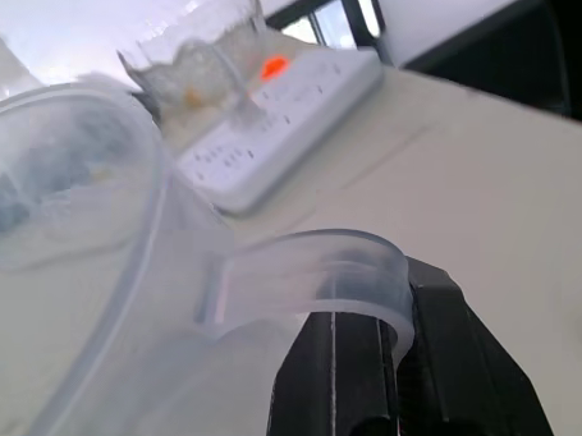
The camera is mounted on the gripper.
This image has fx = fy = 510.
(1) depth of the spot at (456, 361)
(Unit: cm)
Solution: 6.3cm
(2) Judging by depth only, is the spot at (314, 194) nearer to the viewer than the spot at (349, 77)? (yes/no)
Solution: yes
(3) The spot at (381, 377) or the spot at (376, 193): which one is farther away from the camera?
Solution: the spot at (376, 193)
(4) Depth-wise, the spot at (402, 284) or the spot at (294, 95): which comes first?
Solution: the spot at (402, 284)
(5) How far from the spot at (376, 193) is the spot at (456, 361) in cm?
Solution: 25.3cm
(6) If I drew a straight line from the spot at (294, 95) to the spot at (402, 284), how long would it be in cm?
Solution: 34.0cm
